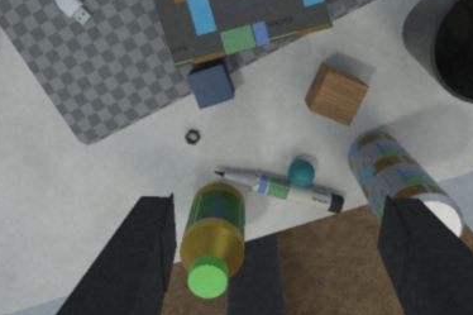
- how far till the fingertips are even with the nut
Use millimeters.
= 269
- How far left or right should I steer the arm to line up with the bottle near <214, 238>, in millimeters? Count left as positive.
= +35
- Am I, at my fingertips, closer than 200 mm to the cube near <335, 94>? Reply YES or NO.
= NO.
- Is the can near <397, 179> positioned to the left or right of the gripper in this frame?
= right
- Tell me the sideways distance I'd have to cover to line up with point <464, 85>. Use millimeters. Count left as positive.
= -163
